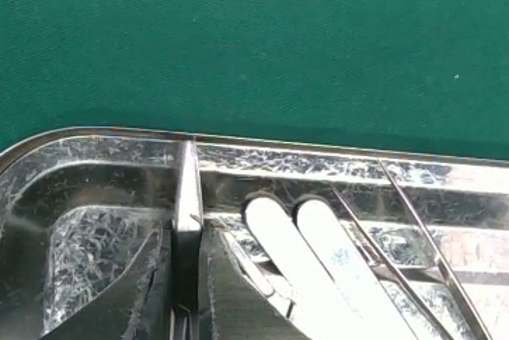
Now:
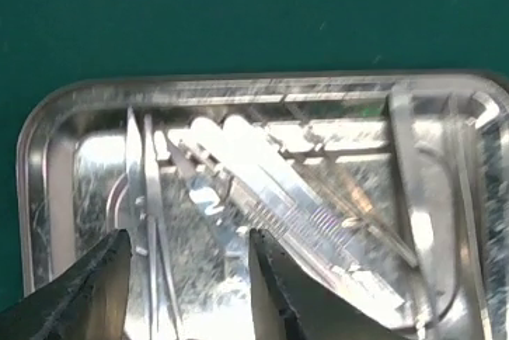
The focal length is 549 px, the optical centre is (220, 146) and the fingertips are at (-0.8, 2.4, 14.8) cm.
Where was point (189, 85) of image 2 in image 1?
[251, 148]
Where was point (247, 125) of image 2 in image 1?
[333, 220]
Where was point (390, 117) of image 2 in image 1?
out of view
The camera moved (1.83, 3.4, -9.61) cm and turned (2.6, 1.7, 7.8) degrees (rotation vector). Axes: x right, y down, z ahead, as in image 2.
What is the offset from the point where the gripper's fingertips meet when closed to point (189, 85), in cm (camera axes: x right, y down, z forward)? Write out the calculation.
Same point in image 1: (251, 148)
Lens distortion: small
Corrected for the turn = (251, 148) rotated by (-2.6, -1.7, -7.8) degrees = (236, 170)
Parallax in y = 170 - 85 = 85 px
Pixels from centre = 170 - 146 = 24 px
Depth = (focal length · move down - pixels from centre · move ahead) / parallax = (549 · 3.4 - 24 · (-9.61)) / 85 = (1866.6 - (-230.64)) / 85 = 2097.24 / 85 = 24.7 cm
Right of the camera = (x - centre x) · depth / focal length = (189 - 220) · 24.7 / 549 = -1.4 cm
Down from the camera = (y - centre y) · depth / focal length = (85 - 146) · 24.7 / 549 = -2.7 cm
Offset = (right, down, depth) - fingertips = (-1.4, -2.7, 24.7) - (-0.8, 2.4, 14.8) = (-0.6, -5.1, 9.9) cm
Would closing now pinch that exact spot? no
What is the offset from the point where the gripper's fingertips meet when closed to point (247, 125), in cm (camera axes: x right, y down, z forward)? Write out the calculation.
Same point in image 1: (333, 220)
Lens distortion: small
Corrected for the turn = (333, 220) rotated by (-2.6, -1.7, -7.8) degrees = (328, 230)
Parallax in y = 230 - 125 = 105 px
Pixels from centre = 230 - 146 = 84 px
Depth = (focal length · move down - pixels from centre · move ahead) / parallax = (549 · 3.4 - 84 · (-9.61)) / 105 = (1866.6 - (-807.24)) / 105 = 2673.84 / 105 = 25.5 cm
Right of the camera = (x - centre x) · depth / focal length = (247 - 220) · 25.5 / 549 = 1.3 cm
Down from the camera = (y - centre y) · depth / focal length = (125 - 146) · 25.5 / 549 = -1.0 cm
Offset = (right, down, depth) - fingertips = (1.3, -1.0, 25.5) - (-0.8, 2.4, 14.8) = (2.1, -3.4, 10.7) cm
Would closing now pinch that exact spot? no
